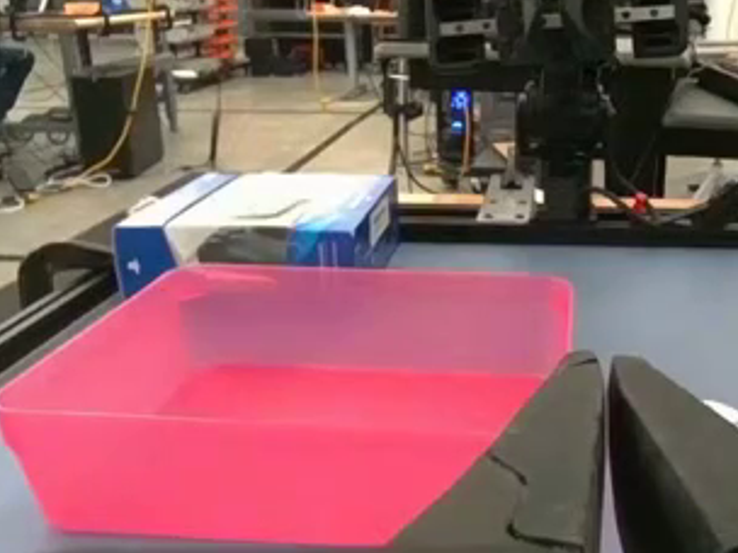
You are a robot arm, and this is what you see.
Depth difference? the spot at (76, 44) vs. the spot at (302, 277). ~341.5 centimetres
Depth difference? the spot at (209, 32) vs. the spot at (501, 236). ~391.9 centimetres
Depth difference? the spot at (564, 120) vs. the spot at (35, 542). ~29.0 centimetres
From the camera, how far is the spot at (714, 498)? ~6.2 centimetres
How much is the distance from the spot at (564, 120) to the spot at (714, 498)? ~68.2 centimetres
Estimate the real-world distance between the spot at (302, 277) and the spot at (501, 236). ~28.4 centimetres
